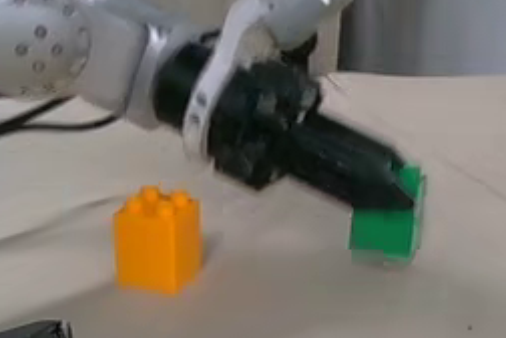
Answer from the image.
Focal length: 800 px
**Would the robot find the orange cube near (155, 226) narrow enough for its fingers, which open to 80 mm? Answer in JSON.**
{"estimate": true}

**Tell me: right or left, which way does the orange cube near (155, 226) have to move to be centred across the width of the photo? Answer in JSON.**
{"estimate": "right"}

